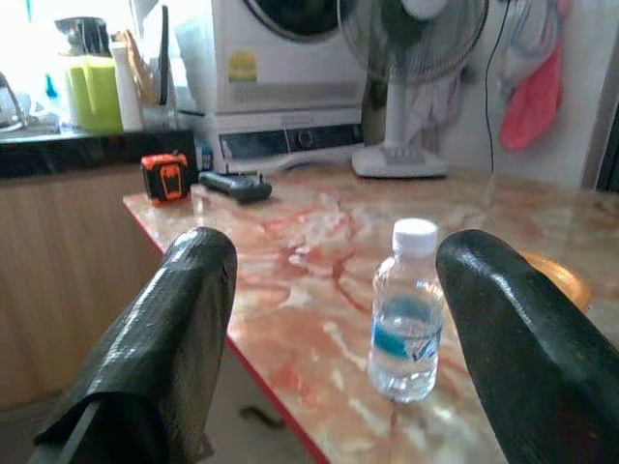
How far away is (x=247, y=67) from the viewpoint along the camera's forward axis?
1144mm

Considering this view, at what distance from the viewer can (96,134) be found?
1.101 metres

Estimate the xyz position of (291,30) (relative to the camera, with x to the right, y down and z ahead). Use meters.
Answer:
(-0.066, -0.601, 1.166)

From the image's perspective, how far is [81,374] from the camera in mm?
62

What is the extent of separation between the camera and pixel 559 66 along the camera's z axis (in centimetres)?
97.0

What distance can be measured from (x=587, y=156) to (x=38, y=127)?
1.667 metres

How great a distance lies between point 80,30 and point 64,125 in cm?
31.4

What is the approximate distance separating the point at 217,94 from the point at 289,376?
99.2 centimetres

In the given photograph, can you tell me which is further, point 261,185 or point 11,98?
point 11,98

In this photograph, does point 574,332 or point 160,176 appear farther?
point 160,176

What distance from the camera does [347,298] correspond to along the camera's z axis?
0.456 metres

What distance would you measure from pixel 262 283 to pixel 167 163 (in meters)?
0.429

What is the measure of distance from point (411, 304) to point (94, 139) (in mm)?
1108

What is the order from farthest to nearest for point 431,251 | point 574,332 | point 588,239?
point 588,239 → point 431,251 → point 574,332

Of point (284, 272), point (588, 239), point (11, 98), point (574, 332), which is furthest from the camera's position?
point (11, 98)

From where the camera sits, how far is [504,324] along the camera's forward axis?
2.89 inches

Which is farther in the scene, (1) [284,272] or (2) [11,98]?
(2) [11,98]

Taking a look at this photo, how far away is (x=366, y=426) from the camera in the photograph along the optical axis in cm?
28.7

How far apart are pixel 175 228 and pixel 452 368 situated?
1.672ft

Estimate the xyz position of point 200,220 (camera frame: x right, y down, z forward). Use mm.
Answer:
(-205, -19, 712)

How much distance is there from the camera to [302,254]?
56.8cm

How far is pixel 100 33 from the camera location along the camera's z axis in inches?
51.20

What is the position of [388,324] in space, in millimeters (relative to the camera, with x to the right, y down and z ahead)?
(55, 68, 288)
